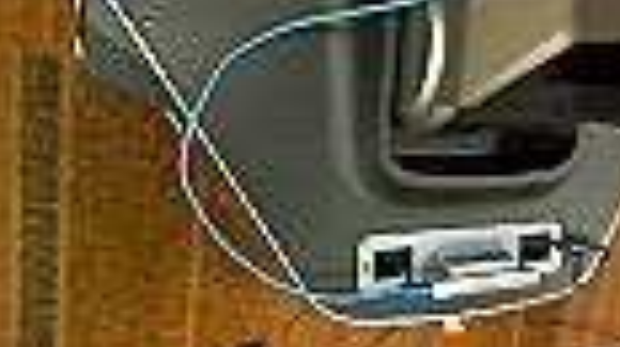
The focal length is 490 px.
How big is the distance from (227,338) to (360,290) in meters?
0.41

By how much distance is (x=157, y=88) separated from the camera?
393 mm

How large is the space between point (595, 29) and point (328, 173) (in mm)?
241

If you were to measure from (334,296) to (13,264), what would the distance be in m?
0.49

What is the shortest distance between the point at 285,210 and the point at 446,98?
17.1 centimetres

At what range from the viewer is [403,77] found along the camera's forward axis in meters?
0.37

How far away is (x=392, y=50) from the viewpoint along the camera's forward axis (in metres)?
0.38

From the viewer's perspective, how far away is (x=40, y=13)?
2.009 ft

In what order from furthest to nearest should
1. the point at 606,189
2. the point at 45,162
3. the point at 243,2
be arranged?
the point at 45,162, the point at 606,189, the point at 243,2

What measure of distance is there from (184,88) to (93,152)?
1.089 ft

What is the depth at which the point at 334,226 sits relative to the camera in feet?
1.44

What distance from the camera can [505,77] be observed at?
29.3cm

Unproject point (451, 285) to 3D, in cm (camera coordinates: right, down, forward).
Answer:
(12.7, 10.0, 43.1)

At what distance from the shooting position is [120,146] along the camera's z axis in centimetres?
67.4

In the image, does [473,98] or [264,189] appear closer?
[473,98]

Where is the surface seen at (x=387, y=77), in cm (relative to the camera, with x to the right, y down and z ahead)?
(6.3, -7.8, 38.4)

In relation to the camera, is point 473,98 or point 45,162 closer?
point 473,98

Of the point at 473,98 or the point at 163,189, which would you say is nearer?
the point at 473,98

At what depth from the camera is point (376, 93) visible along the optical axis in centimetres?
39.6

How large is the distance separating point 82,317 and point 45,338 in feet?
0.19

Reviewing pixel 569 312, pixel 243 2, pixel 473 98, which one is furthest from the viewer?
pixel 569 312

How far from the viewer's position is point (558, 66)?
0.980ft

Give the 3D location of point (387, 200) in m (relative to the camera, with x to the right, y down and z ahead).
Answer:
(0.071, 0.024, 0.442)
